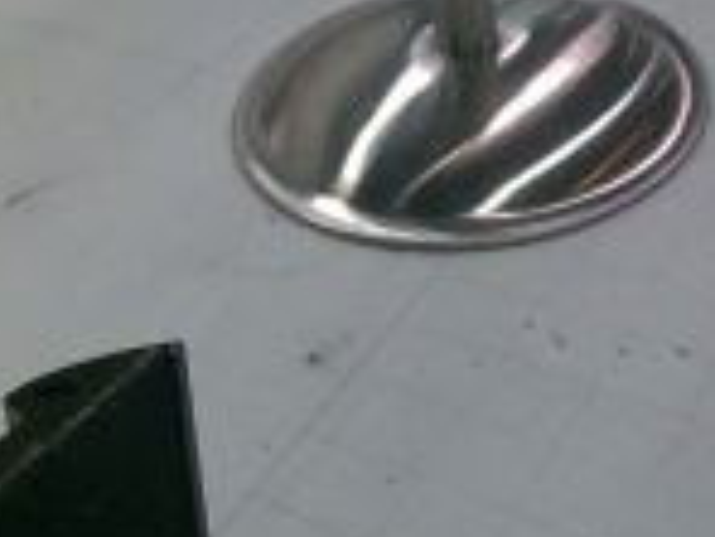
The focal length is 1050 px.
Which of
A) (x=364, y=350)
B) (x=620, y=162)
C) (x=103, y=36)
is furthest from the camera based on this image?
(x=103, y=36)

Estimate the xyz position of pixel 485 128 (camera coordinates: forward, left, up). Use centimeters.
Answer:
(31.3, -3.8, 4.1)

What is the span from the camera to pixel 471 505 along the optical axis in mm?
222

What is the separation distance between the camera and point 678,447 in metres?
0.222

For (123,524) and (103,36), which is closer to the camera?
(123,524)

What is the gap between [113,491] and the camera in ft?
0.277

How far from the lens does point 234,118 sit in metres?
0.345

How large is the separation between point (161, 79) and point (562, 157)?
145 millimetres

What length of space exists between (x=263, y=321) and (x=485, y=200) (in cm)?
6.8

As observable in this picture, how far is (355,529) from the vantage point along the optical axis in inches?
8.79

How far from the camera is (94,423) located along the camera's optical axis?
0.270 feet

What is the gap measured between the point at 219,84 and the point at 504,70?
0.095 meters

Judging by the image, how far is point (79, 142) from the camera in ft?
1.158

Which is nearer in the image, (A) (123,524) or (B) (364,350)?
(A) (123,524)

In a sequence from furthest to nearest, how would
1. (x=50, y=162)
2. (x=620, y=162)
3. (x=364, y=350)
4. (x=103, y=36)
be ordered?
(x=103, y=36) → (x=50, y=162) → (x=620, y=162) → (x=364, y=350)

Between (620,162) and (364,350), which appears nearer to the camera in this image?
(364,350)

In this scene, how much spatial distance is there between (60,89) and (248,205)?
0.100 metres

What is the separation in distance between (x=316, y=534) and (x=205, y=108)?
174 millimetres

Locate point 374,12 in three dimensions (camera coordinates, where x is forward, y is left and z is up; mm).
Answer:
(376, -8, 88)

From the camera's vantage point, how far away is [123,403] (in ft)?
0.283

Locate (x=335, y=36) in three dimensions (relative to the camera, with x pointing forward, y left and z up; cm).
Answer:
(36.7, 0.5, 7.7)

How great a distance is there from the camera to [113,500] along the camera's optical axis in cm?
8.4
